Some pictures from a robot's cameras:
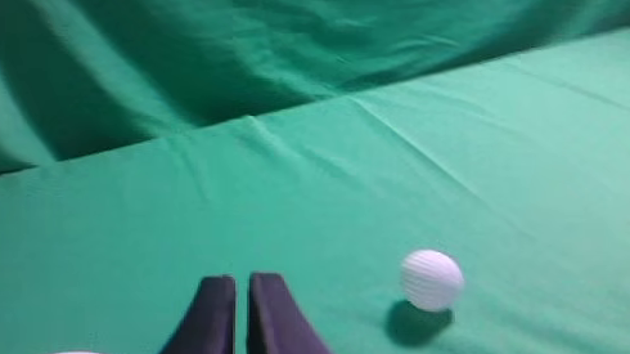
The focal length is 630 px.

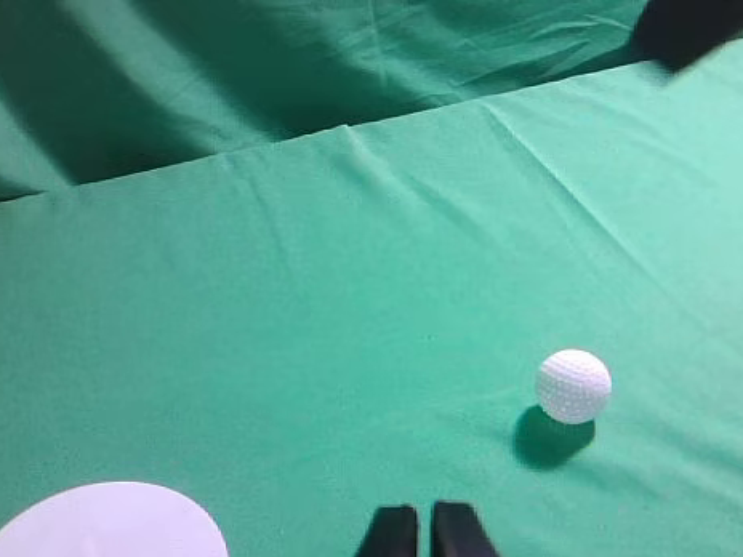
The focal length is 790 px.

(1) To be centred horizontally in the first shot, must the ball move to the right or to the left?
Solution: Left
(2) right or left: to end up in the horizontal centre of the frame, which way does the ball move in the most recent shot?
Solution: Left
